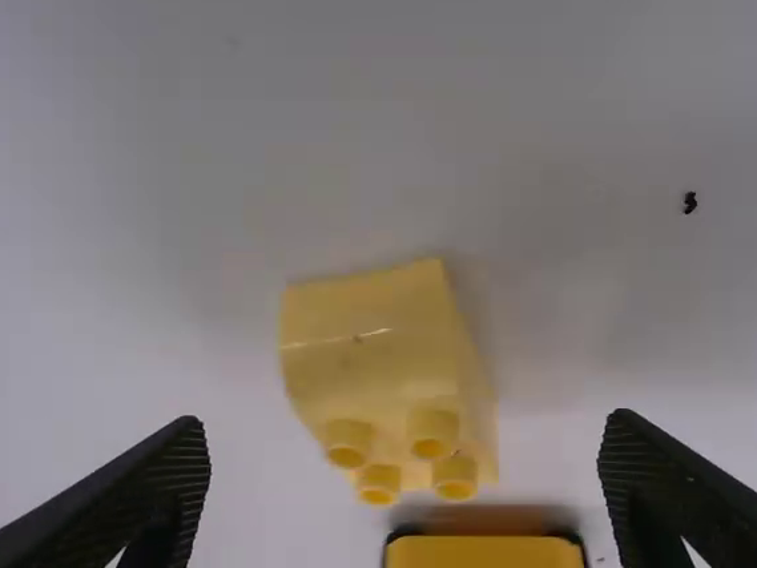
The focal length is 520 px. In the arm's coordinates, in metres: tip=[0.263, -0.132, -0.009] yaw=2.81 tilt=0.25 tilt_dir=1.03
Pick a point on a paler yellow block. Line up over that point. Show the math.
Paler yellow block: at (378, 369)
Where the gripper would land: (406, 442)
Gap right in the image: about -0.005 m
Gap up in the image: about 0.015 m
Image right, in the arm's axes = (cos(yaw), sin(yaw)) = (cos(2.81), sin(2.81)) = (-0.946, 0.326)
Image up, in the arm's axes = (-sin(yaw), cos(yaw)) = (-0.326, -0.946)
Move = gap right * image right + gap up * image up = -0.005 * (-0.946, 0.326) + 0.015 * (-0.326, -0.946) = (0.000, -0.016) m
Target = tip + move = (0.263, -0.132) + (0.000, -0.016) = (0.263, -0.148) m
Distance to move = sqrt(0.000^2 + (-0.016)^2) = 0.016 m
Lined up to begin with (within 0.02 m)? 0.016 < 0.02, so yes
